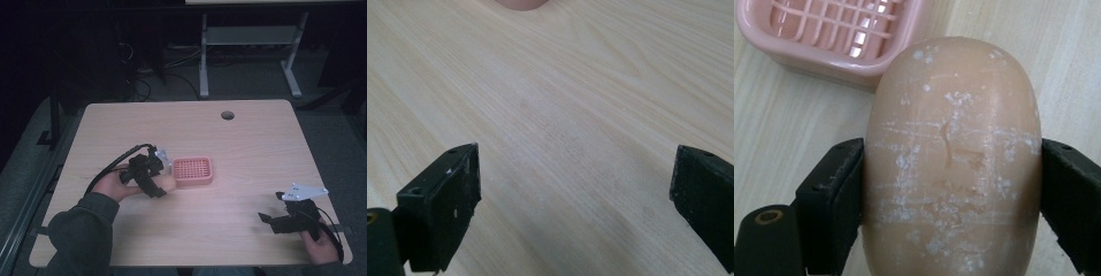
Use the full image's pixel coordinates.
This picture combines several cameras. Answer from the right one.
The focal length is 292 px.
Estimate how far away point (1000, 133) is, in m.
0.079
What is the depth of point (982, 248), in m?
0.076
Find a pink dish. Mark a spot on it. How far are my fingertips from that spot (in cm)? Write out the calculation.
Where the fingertips would meet: at (948, 160), depth ≈ 11.4 cm
Pink dish: at (834, 25), depth ≈ 15.0 cm
Forward = object depth − fingertip depth = 15.0 − 11.4 = 3.6 cm
Right of the fingertips ≈ -5.6 cm
Down from the fingertips ≈ -6.7 cm
Distance = √(forward² + right² + down²) = √(3.6² + (-5.6)² + (-6.7)²) = 9.4 cm
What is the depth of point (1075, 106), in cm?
16.4
